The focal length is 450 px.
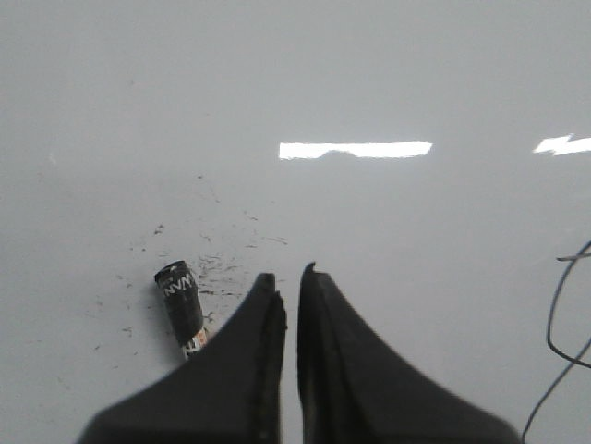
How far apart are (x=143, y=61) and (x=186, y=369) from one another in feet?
0.773

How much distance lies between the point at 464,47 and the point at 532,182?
3.95 inches

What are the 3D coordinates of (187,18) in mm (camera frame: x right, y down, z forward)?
(-64, -108, 269)

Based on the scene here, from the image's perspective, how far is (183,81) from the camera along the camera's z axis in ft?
0.893

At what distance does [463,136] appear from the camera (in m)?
0.296

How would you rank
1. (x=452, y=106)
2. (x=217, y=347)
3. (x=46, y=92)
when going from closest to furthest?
(x=217, y=347) < (x=46, y=92) < (x=452, y=106)

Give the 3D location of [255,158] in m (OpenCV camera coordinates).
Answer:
(-0.026, -0.027, 0.282)

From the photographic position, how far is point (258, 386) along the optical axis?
6.6 centimetres

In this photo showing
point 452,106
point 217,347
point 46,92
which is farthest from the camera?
point 452,106

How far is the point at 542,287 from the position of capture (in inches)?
12.36

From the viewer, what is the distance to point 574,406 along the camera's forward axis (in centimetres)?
32.6

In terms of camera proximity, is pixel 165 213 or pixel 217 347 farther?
pixel 165 213

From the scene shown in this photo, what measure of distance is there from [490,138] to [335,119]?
0.104 metres

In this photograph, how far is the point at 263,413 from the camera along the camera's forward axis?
62mm

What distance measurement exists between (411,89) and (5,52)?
0.791 feet

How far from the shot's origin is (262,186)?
28.4 cm

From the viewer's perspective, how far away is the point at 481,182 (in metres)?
0.301

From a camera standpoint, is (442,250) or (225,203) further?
(442,250)

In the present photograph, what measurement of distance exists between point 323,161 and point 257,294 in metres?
0.186

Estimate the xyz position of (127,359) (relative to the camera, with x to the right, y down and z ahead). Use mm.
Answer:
(-105, 98, 284)

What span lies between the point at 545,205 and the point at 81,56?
0.308 metres

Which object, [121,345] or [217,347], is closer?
[217,347]

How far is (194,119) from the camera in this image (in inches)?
10.83
